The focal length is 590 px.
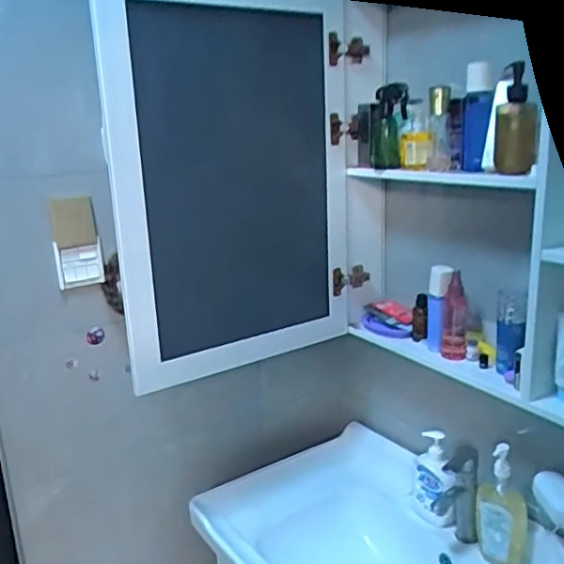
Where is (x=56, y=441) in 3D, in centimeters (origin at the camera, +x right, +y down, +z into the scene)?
(-51.2, 36.3, 134.9)

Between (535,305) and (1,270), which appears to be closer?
(535,305)

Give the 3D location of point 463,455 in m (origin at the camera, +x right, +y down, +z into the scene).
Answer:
(0.368, 0.351, 1.198)

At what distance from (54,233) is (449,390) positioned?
2.989 ft

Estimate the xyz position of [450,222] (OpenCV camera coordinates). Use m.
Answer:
(0.329, -0.116, 1.155)

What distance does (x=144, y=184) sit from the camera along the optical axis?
119.2 cm

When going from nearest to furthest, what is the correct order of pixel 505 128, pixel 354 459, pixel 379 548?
pixel 505 128 → pixel 379 548 → pixel 354 459

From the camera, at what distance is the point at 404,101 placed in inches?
45.52

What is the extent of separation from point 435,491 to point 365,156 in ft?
2.373

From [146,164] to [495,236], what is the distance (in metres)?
0.672

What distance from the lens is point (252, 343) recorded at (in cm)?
122.8

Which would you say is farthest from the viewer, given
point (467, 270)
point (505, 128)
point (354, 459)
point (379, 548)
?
point (354, 459)

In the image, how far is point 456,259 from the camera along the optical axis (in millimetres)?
1175

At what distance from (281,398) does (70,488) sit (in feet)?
1.737

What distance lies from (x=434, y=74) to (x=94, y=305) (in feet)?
2.693

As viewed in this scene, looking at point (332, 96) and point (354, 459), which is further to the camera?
point (354, 459)

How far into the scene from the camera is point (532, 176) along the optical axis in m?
0.885

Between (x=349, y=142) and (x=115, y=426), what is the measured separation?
810mm

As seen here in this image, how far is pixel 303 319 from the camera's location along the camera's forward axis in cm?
129.1

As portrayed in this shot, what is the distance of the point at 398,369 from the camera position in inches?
54.43

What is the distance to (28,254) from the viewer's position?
1.163 metres

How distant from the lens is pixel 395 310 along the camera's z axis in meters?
1.341

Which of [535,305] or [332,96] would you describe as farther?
[332,96]
